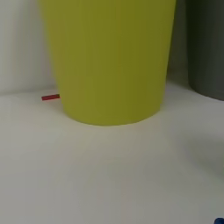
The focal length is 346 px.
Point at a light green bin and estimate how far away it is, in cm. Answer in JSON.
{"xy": [108, 27], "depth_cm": 40.6}
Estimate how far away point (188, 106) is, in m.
0.52
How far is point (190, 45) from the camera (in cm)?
54.5
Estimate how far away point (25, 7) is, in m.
0.55
